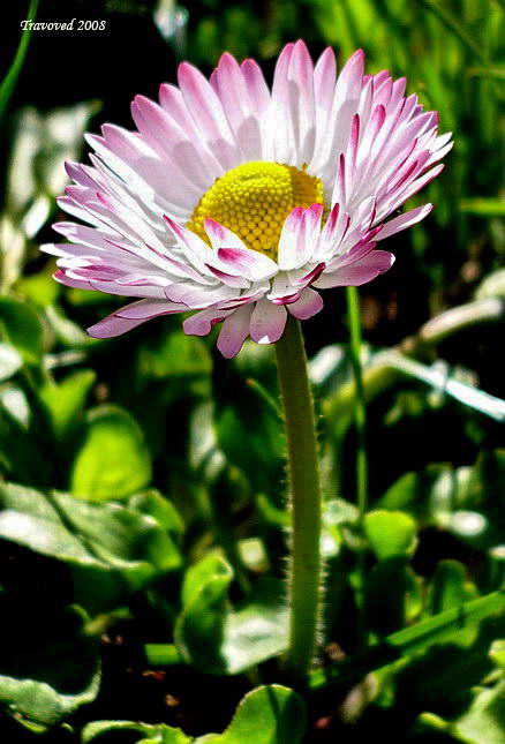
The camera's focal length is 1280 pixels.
What's the z-distance of the green leaf @ x=228, y=624 from the camera?
A) 40mm B) 86mm

B

Depth estimate for the pink and white petal @ x=209, y=114, please.
A) 250mm B) 86mm C) 146mm D) 428mm

B

Report the depth value at the yellow flower center.
A) 113mm B) 79mm C) 161mm

B

Looking at this photo, would you say the spot at x=171, y=162 is nearer to the camera than the spot at x=205, y=344?
A) Yes B) No

A

Give me the range from the camera to the spot at x=256, y=227.
A) 80mm B) 152mm

A

What's the 3D distance the green leaf @ x=228, y=624 to the spot at x=165, y=198?
A) 29mm B) 56mm

A

